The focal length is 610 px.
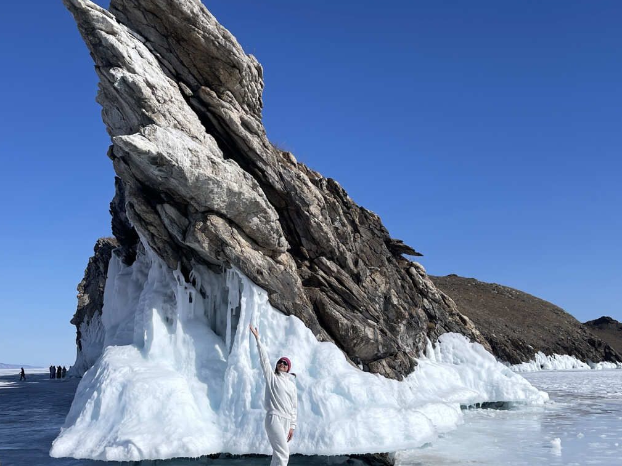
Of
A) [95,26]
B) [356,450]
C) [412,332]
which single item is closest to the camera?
[356,450]

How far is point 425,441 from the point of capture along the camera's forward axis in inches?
515

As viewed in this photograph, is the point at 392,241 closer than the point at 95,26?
No

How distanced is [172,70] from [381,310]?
9.23 metres

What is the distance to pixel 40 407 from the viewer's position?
28.1 m

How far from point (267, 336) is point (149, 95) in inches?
246

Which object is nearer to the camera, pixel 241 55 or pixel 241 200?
pixel 241 200

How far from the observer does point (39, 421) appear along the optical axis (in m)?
21.5

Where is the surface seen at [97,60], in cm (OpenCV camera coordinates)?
(-538, -436, 1491)

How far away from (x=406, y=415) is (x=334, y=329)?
287 cm

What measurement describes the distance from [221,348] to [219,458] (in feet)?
8.50

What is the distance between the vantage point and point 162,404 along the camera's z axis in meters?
11.9

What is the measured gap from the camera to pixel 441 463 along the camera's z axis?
1381cm

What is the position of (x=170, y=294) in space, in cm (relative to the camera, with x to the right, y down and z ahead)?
(-353, 154, 1495)

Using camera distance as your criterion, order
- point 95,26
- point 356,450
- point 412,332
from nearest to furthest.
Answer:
point 356,450 < point 95,26 < point 412,332

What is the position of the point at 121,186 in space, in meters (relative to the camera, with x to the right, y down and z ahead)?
(-7.92, -1.97, 24.79)

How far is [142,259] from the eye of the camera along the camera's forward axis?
1856 cm

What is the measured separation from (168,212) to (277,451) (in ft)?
21.5

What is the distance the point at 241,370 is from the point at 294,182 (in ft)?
17.5

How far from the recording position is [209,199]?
1362cm

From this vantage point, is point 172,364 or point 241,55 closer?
point 172,364

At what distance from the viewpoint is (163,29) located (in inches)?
640

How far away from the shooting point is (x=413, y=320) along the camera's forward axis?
25141 millimetres
